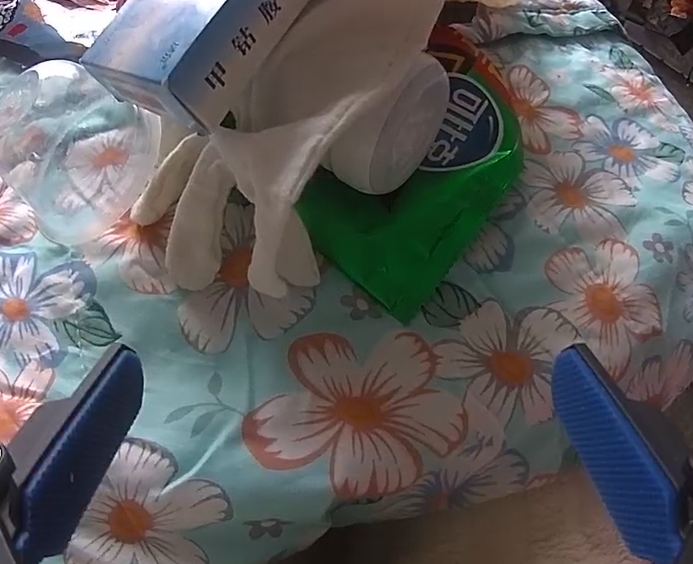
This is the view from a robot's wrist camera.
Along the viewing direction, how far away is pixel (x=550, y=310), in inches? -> Close to 8.4 inches.
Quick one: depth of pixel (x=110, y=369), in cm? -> That's 9.6 centimetres.
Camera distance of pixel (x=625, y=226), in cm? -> The camera is 23.6 centimetres from pixel (x=625, y=226).
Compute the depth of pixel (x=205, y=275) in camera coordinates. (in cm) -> It's roughly 21.0 centimetres from the lens.
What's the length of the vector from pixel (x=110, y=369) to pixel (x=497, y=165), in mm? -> The distance is about 195 millimetres.
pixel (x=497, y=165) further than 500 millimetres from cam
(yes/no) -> no
